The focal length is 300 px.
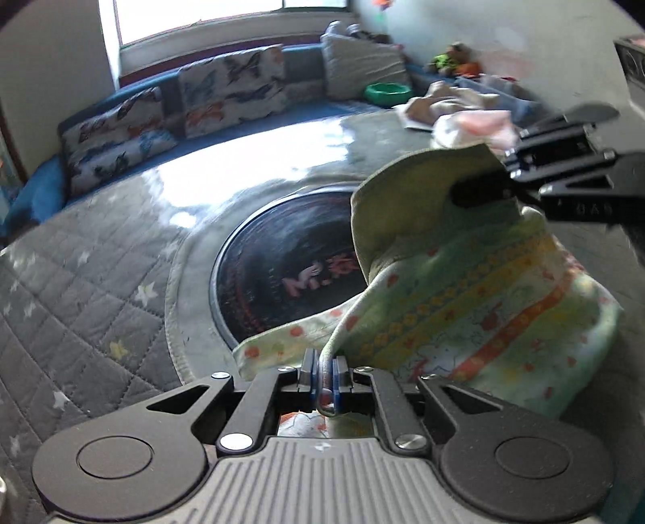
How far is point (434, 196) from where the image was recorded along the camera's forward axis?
6.47 inches

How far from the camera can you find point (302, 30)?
6.091 feet

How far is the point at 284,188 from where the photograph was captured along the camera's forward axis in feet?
1.103

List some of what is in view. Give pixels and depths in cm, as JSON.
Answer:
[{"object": "table", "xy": [80, 290], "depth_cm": 23.8}]

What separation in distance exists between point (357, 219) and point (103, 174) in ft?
4.865

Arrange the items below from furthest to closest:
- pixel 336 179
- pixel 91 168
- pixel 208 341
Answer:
pixel 91 168 > pixel 336 179 > pixel 208 341

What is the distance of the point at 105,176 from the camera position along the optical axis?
1082 millimetres

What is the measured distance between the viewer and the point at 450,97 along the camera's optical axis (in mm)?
497

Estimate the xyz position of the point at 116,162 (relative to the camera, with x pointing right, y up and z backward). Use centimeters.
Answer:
(-100.1, 57.5, -110.6)

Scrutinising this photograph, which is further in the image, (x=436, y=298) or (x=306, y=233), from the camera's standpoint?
(x=306, y=233)

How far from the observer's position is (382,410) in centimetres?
7.4

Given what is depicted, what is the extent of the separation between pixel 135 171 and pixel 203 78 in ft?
2.117

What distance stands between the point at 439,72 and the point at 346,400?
2179 millimetres

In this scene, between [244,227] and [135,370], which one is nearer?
[135,370]

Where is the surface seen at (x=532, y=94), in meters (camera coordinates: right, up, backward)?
(1.208, 1.082, -1.153)

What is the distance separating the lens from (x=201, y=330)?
0.692 feet

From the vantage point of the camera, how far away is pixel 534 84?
1.105 m

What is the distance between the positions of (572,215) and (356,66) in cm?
195.3
